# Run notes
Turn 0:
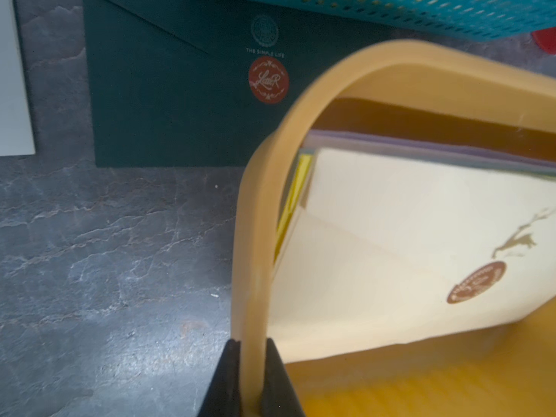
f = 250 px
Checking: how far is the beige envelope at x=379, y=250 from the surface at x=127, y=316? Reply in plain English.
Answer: ~0.152 m
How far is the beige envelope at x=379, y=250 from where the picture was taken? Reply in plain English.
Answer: Estimated at 0.113 m.
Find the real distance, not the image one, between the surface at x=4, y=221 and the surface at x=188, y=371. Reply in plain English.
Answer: Close to 0.142 m.
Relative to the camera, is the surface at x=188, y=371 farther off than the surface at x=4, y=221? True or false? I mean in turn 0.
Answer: True.
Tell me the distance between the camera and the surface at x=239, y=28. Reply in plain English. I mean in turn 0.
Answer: About 0.167 m.
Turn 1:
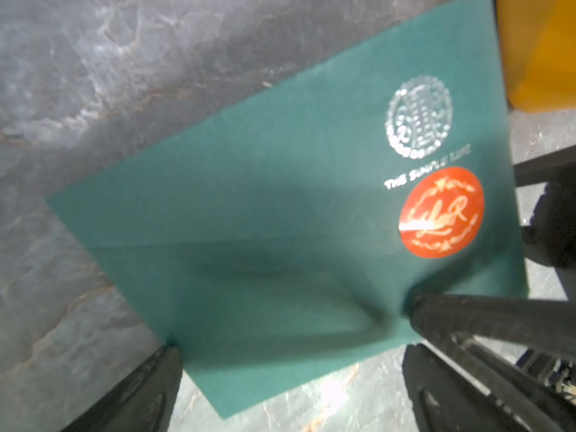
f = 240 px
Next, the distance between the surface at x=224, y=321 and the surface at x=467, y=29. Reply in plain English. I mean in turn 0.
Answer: I'd say 0.284 m.
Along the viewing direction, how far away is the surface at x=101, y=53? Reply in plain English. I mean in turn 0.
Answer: Roughly 0.136 m from the viewpoint.
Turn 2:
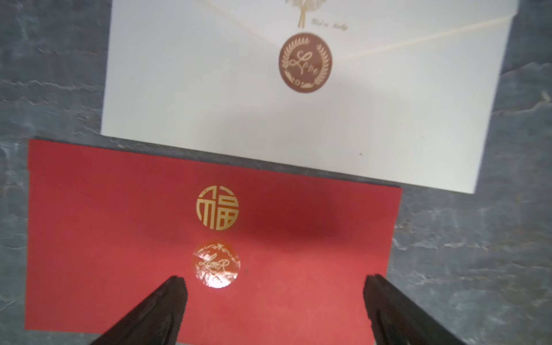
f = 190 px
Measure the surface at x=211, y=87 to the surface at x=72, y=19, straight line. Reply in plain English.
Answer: Estimated: 0.083 m.
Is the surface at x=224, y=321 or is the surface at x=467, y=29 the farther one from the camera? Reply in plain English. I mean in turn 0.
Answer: Looks like the surface at x=467, y=29.
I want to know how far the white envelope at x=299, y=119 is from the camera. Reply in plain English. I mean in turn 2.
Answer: About 0.112 m from the camera.
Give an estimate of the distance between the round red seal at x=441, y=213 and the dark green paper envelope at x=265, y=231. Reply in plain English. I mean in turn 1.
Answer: I'd say 0.065 m.
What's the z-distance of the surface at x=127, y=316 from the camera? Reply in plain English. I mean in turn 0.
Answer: Estimated at 0.154 m.
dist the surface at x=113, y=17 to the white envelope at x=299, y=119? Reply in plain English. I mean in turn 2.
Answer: roughly 0.114 m
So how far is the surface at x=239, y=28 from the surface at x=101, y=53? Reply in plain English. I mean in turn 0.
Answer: That's roughly 0.087 m.
